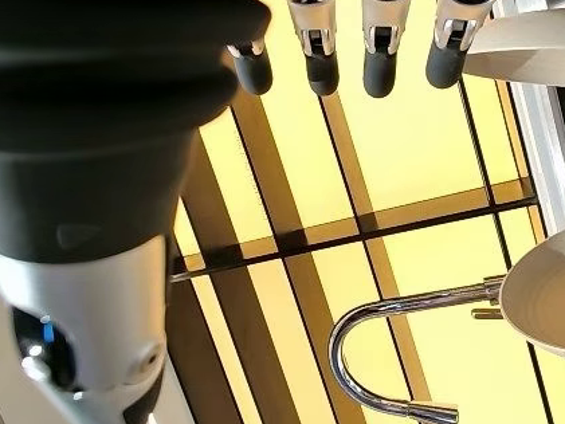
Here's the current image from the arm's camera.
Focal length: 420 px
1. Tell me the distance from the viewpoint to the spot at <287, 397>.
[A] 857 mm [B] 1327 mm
[B]
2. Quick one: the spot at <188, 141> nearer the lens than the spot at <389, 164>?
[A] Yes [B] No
[A]
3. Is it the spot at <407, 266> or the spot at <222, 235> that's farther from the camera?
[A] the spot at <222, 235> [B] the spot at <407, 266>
[A]
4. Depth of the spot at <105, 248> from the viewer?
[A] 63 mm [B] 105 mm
[A]
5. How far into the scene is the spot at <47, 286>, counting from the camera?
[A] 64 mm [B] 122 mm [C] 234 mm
[A]
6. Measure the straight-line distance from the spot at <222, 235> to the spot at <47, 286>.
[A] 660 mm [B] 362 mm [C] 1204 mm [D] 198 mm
[C]
